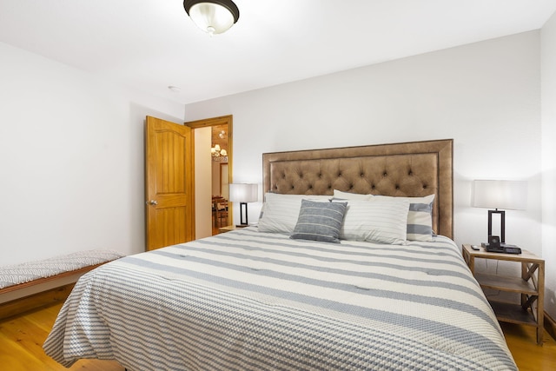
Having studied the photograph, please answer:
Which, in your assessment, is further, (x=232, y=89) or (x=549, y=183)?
(x=232, y=89)

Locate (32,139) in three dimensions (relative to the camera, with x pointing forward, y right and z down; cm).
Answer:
(260, -230, -43)

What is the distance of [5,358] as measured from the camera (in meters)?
1.77

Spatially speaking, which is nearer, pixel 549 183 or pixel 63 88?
pixel 549 183

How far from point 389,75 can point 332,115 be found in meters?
0.68

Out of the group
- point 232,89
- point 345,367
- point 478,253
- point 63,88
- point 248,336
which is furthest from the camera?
point 232,89

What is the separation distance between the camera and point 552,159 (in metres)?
2.04

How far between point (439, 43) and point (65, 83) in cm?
363

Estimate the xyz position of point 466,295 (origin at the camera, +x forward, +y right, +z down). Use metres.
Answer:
(1.08, 0.73, 0.43)

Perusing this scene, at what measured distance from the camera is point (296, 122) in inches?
129

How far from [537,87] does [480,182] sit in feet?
3.09

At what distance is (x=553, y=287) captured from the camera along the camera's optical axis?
201 cm

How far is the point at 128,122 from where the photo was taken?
11.3 ft

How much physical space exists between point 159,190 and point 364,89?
2.76 meters

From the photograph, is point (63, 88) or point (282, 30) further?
point (63, 88)

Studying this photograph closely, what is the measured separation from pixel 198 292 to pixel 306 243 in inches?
42.1

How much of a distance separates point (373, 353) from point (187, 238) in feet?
12.1

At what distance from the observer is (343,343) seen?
787 mm

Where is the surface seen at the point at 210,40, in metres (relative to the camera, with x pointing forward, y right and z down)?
(2.37, -0.58, -1.24)

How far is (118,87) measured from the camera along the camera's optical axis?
3.34m

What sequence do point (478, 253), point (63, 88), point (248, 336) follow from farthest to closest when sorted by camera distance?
point (63, 88) → point (478, 253) → point (248, 336)

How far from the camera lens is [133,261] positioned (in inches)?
60.9

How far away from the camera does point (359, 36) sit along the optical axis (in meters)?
2.30
